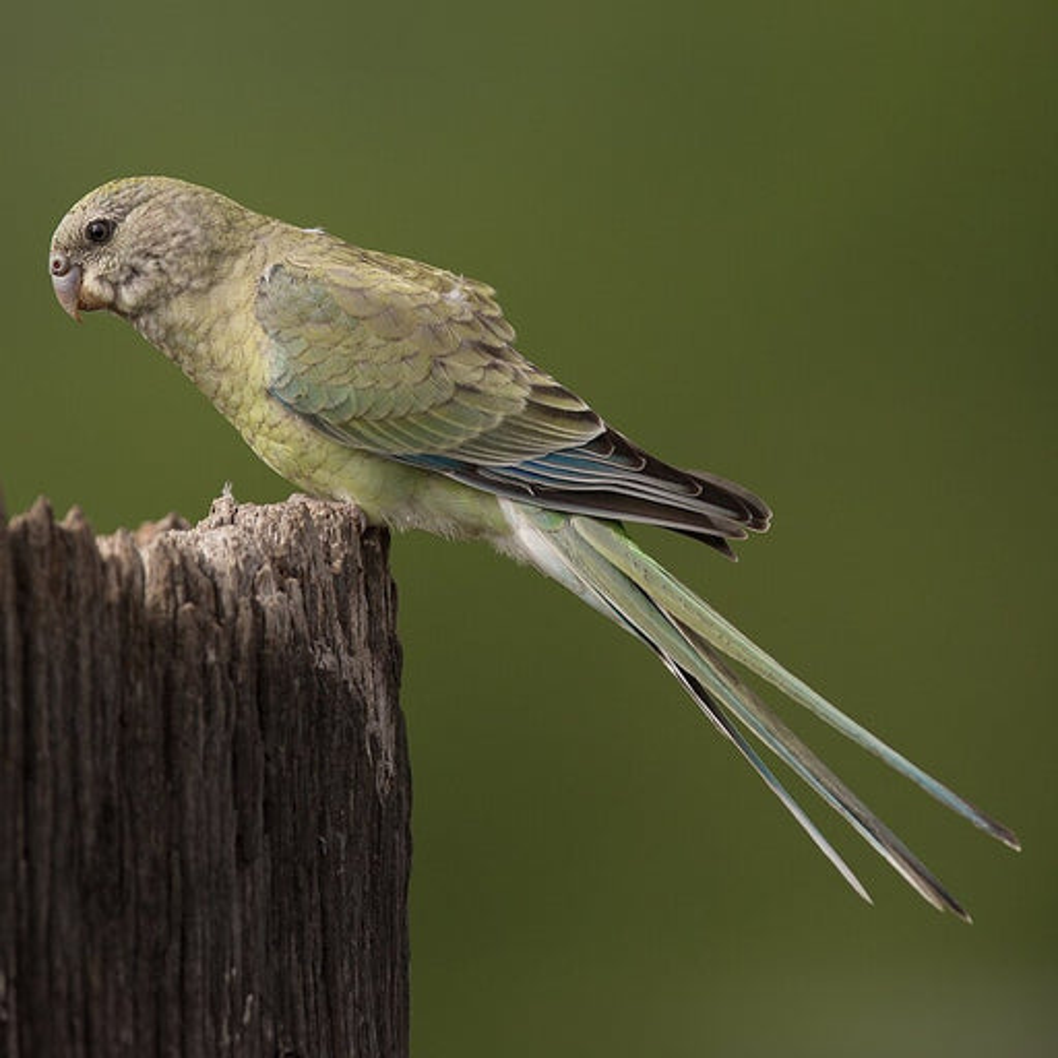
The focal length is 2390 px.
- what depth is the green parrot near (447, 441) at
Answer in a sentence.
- Measured from the camera, the green parrot near (447, 441) is 52.6 centimetres away.
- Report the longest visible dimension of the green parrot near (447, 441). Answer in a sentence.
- At full length, the green parrot near (447, 441) measures close to 25.2 centimetres.
